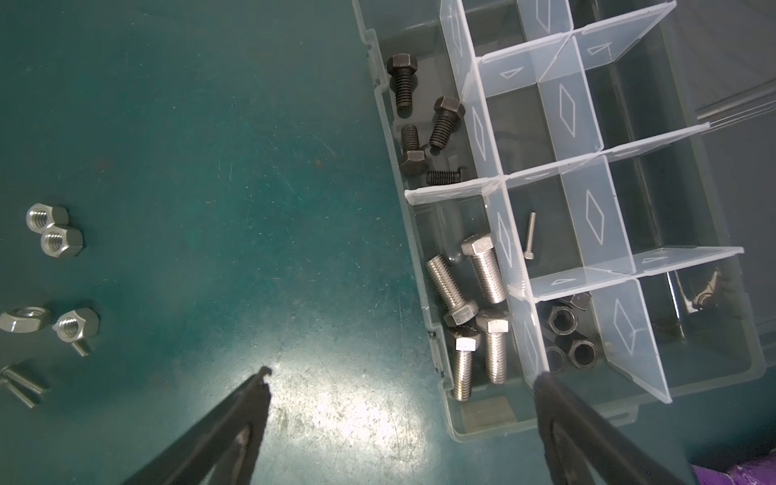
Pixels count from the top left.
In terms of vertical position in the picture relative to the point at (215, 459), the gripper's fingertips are further up.
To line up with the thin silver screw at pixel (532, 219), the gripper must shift right.
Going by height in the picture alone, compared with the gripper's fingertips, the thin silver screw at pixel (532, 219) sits higher.
